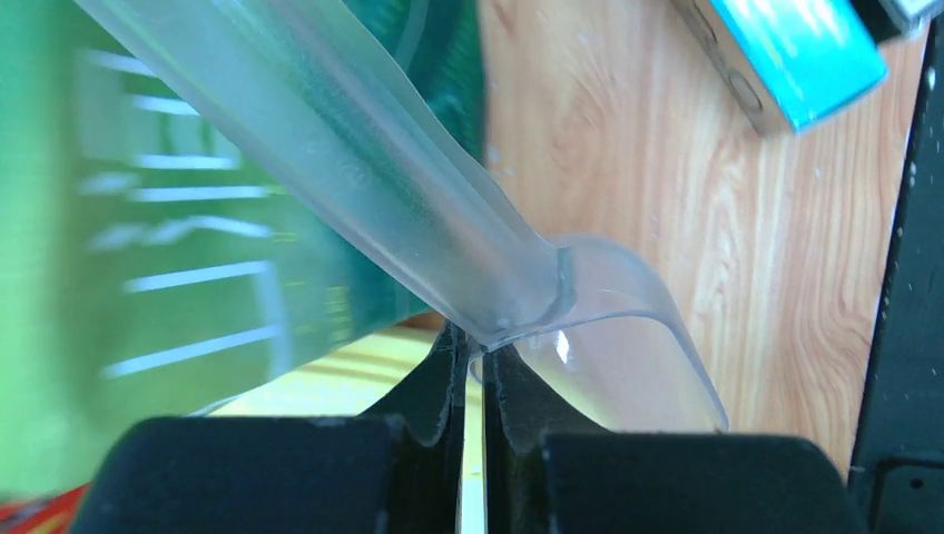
The lateral correction needed for the translucent scoop is to the left.
To line up with the box at (792, 50), the gripper must shift right.
In the pointing direction, the distance still to close between the jaws and the box at (792, 50) is 4.6 inches.
